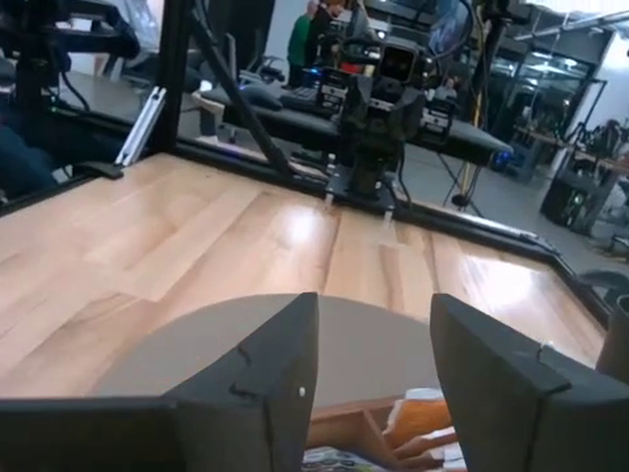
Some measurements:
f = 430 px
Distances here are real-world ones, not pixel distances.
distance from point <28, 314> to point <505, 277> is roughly 597 millimetres
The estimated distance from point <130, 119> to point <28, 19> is 213 millimetres.
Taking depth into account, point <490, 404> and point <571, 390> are 18 millimetres apart.
